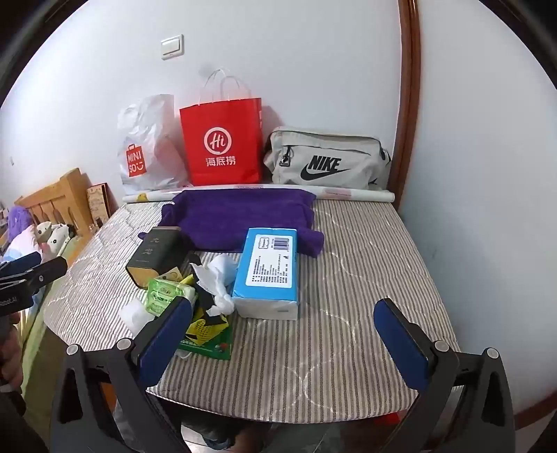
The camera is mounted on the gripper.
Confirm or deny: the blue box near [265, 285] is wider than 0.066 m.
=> Yes
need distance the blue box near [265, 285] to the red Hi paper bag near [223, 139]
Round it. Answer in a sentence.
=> As the crow flies, the blue box near [265, 285] to the red Hi paper bag near [223, 139] is 0.46 m.
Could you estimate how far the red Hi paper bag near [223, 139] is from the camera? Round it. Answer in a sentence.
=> The picture puts the red Hi paper bag near [223, 139] at a depth of 0.56 m.
